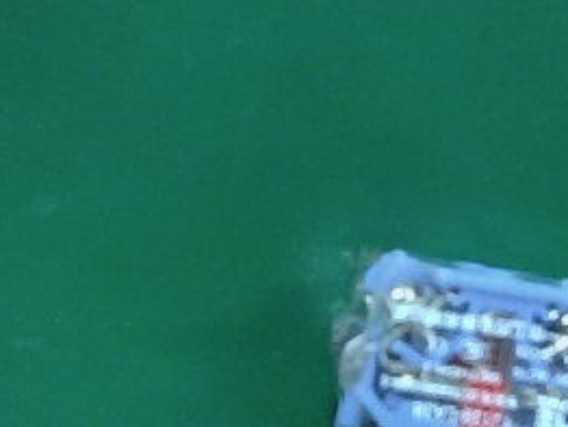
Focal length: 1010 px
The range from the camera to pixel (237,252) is 14.3 cm.
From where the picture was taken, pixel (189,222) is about 14.2 cm away.
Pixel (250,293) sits 14.4 cm from the camera.
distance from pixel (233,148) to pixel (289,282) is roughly 2.1 cm
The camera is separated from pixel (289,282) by 14.4 cm.
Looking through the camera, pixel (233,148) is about 14.1 cm away.
